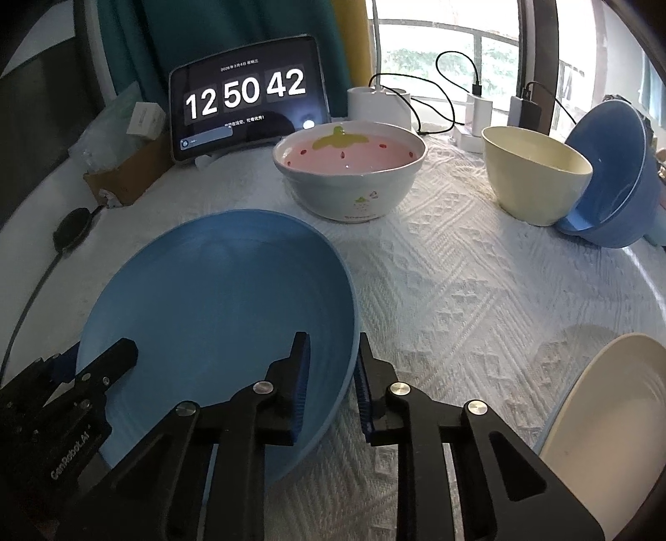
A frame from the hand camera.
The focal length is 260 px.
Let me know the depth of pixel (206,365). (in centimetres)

13.6 cm

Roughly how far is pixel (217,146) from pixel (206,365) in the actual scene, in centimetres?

32.3 cm

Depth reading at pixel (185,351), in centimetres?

14.2 cm

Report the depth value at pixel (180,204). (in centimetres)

26.1 cm

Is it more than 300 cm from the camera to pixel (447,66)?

no

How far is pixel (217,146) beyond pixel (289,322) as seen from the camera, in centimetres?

17.7 cm

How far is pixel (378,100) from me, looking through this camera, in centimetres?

28.8 cm

